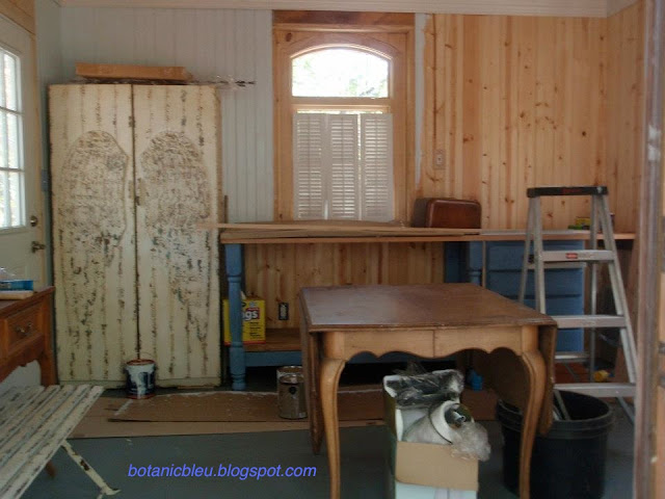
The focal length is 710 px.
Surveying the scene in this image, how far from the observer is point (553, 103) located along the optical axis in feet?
18.5

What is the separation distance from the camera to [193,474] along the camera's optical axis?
3.41 metres

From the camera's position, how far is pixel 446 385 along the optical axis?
2.93m

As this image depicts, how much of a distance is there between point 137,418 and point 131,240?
1220 mm

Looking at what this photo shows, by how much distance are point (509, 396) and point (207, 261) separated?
8.03 ft

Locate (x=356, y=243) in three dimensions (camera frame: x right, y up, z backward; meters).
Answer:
(0.19, 0.04, -5.52)

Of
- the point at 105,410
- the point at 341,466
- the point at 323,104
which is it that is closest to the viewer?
the point at 341,466

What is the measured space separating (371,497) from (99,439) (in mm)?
1633

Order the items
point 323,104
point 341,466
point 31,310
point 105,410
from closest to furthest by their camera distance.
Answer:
point 31,310 → point 341,466 → point 105,410 → point 323,104

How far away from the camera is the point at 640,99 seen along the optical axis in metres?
5.26

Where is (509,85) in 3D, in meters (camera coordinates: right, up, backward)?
(1.39, 1.29, -5.61)

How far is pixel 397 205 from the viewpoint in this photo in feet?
18.3

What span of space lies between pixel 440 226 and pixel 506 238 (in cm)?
50

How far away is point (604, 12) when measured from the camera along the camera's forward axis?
18.4 feet

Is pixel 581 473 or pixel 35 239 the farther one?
pixel 35 239

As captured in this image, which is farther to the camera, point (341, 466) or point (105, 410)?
point (105, 410)

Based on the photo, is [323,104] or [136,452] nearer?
[136,452]

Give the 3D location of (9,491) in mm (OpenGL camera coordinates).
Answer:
(-928, -695, -2051)

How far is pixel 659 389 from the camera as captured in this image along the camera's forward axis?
1.48m

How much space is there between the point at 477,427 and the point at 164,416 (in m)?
2.21

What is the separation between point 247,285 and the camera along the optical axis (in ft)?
18.0

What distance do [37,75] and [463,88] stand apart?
3086mm

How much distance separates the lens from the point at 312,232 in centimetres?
491
